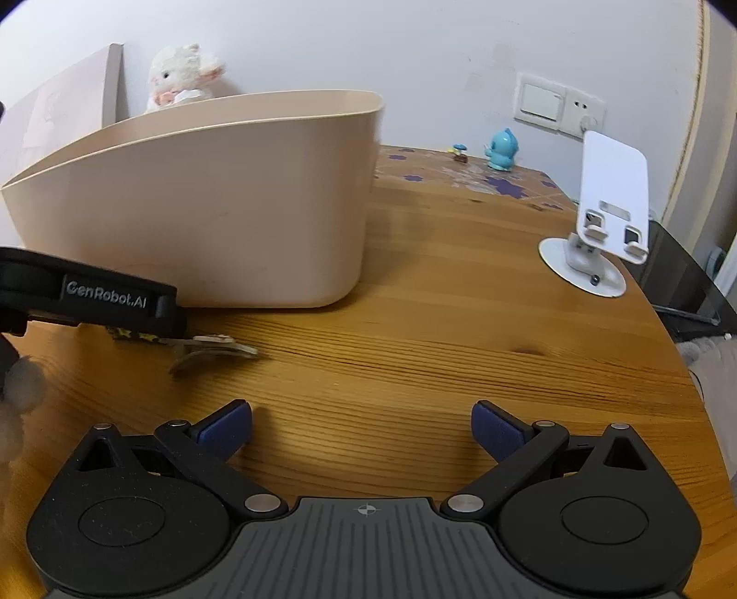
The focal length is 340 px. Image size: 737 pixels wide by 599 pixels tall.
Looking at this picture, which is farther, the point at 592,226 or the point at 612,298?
the point at 612,298

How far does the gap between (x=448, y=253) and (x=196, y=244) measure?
0.625 feet

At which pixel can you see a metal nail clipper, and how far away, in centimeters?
(212,349), 17.3 centimeters

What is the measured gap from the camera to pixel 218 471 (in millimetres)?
66

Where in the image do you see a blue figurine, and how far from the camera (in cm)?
[501, 150], 44.8 cm

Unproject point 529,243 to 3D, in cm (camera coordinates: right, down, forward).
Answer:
(15.6, -7.9, 29.5)

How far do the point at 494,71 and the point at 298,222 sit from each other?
1.635 ft

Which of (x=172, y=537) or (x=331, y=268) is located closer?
(x=172, y=537)

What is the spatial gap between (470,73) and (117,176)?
52.9 centimetres

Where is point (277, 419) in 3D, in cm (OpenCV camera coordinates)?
(-4.0, 4.3, 15.2)

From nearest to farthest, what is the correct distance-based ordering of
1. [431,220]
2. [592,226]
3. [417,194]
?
[592,226], [431,220], [417,194]

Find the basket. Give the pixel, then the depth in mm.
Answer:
(221,221), 150 mm

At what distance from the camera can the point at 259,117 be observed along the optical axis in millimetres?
273

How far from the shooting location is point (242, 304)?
0.194 metres

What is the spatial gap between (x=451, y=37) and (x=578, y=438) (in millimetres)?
574

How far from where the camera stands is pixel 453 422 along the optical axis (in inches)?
6.07

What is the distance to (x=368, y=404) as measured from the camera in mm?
161

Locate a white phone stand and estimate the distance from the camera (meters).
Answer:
[599, 221], 0.207 meters

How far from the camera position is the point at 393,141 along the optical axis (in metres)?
0.524

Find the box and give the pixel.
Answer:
(134, 335)

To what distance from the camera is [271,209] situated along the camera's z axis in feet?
0.486

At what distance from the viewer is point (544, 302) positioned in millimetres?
228
